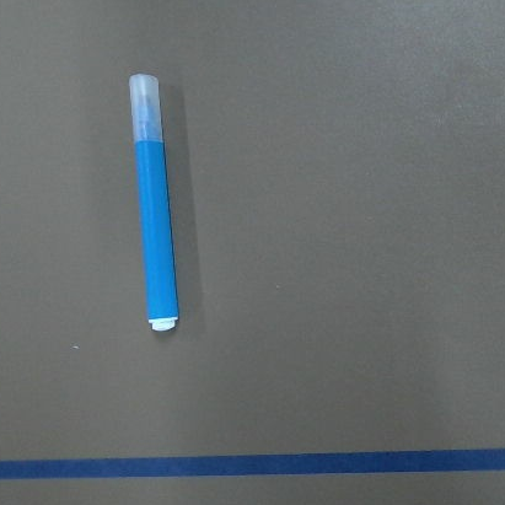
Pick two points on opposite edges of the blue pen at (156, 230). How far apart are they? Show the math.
True size: about 13.4 cm
Edge pixels: (144, 75), (164, 329)
Size in the image = sqrt((164 - 144)^2 + (329 - 75)^2) = 255 px
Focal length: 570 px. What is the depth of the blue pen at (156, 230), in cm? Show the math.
Depth = focal length * true size / size in the image = 570 * 13.4 / 255 = 30.0 cm
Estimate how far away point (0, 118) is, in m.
0.327
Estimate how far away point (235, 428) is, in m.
0.291
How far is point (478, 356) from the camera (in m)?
0.270
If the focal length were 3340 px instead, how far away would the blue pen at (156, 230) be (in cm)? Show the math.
Depth = focal length * true size / size in the image = 3340 * 13.4 / 255 = 175.5 cm
